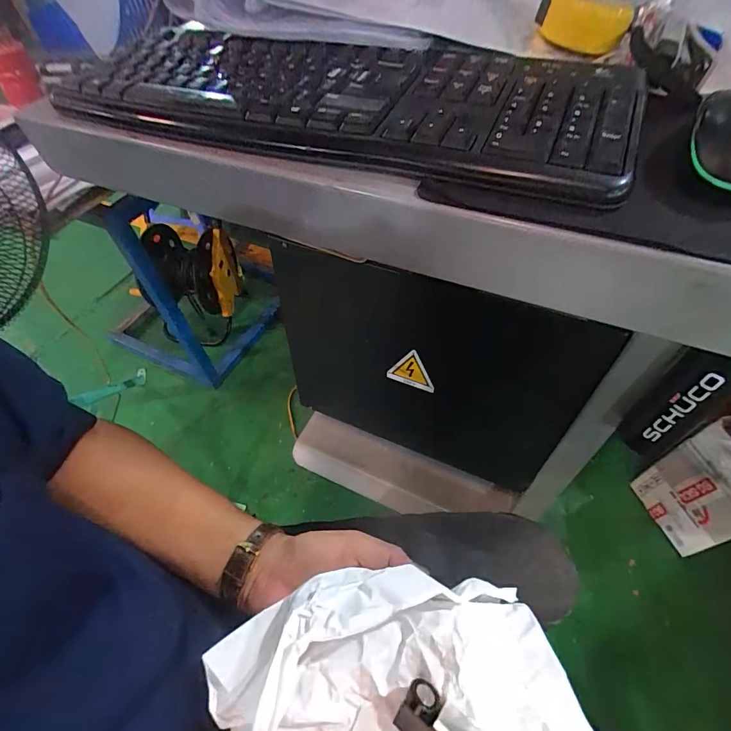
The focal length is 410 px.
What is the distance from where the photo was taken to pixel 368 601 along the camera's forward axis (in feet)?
0.870

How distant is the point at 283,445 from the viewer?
1375mm

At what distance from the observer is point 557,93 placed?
25.7cm

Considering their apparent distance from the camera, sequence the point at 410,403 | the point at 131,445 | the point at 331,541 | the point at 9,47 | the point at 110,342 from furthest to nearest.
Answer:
the point at 110,342 → the point at 9,47 → the point at 410,403 → the point at 131,445 → the point at 331,541

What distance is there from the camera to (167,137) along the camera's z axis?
31.3 centimetres

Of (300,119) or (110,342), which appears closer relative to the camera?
(300,119)

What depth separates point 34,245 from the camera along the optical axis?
2.286ft

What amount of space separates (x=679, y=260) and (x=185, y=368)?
1.581m

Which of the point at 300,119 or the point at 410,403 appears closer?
the point at 300,119

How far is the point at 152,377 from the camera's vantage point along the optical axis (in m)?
1.565

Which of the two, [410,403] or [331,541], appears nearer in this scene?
[331,541]

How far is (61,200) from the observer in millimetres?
834

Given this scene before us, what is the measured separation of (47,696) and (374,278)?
0.588m

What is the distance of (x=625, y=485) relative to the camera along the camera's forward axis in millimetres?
1211

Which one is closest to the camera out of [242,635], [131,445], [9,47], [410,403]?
[242,635]

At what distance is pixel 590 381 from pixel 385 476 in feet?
2.087

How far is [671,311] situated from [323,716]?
1.056 ft

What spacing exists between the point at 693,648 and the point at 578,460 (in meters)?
0.717

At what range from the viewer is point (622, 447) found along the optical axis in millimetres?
1214

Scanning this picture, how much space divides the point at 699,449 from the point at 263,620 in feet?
3.483

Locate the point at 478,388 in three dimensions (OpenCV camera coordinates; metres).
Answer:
(0.207, 0.043, 0.748)

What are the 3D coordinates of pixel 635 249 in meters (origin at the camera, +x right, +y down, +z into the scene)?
(0.136, -0.059, 0.205)

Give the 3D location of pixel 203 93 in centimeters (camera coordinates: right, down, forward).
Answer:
(-12.7, -21.3, 31.9)
